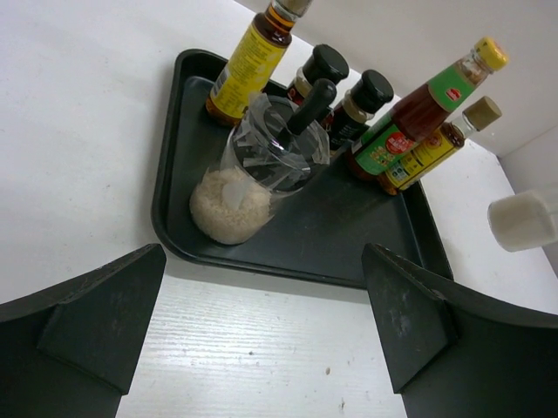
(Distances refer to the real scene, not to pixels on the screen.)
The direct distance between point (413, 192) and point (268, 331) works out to 0.300 meters.
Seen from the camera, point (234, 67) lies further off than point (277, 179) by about 0.092 meters.
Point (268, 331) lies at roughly 0.264 meters from the camera.
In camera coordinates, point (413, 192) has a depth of 0.458 meters.
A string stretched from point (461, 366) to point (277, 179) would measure 0.152 meters.
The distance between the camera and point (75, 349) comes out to 0.086 meters.
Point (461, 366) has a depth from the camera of 0.071 meters.
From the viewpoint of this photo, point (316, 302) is 0.303 meters away.
